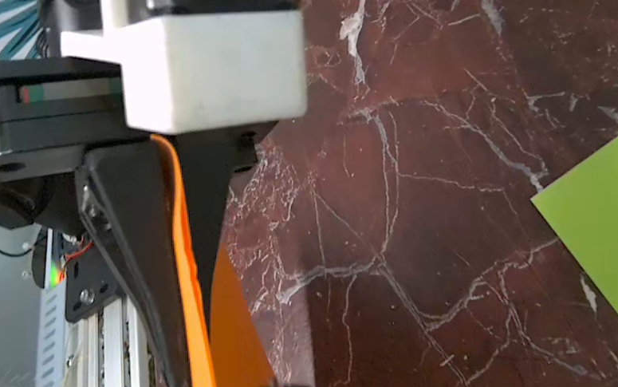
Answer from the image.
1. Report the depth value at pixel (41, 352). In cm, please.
51.0 cm.
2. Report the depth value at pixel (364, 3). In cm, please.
43.3 cm.
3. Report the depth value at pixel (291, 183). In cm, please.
41.6 cm.
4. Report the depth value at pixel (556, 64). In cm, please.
32.8 cm.
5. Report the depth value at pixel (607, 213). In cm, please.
28.9 cm.
